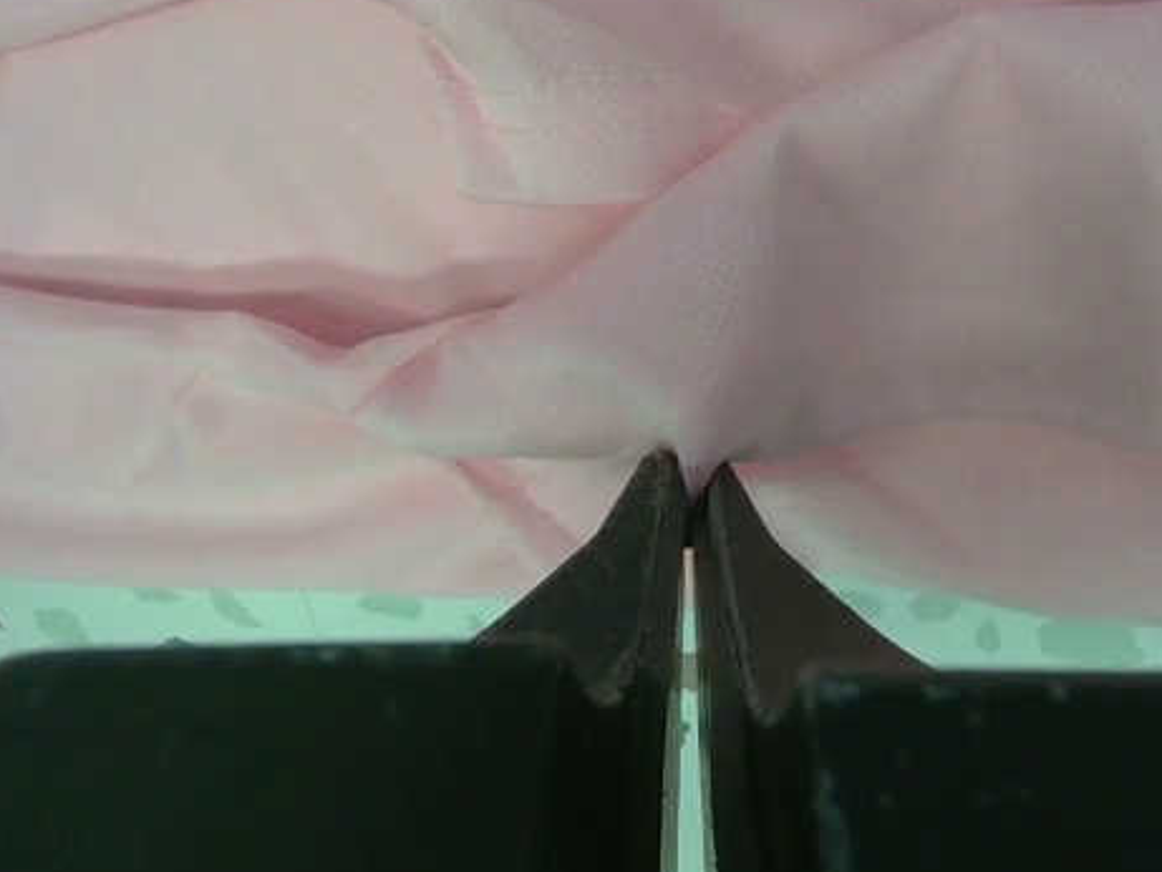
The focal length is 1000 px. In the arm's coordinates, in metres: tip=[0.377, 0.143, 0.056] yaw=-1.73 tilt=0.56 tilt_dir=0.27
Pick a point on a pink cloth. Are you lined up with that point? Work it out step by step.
Pink cloth: at (880, 270)
Spot straight below the gripper: (745, 379)
Offset right in the picture ≈ 0.024 m
Offset up in the picture ≈ 0.027 m
Picture right, in the arm's axes = (cos(yaw), sin(yaw)) = (cos(-1.73), sin(-1.73)) = (-0.159, -0.987)
Picture up, in the arm's axes = (-sin(yaw), cos(yaw)) = (0.987, -0.159)
Move = offset right × picture right + offset up × picture up = 0.024 × (-0.159, -0.987) + 0.027 × (0.987, -0.159) = (0.023, -0.028) m
Goal = tip + move = (0.377, 0.143) + (0.023, -0.028) = (0.400, 0.115) m
Length of the move = √(0.023² + (-0.028)²) = 0.036 m
Lined up (within 0.02 m)? 0.036 ≥ 0.02, so no
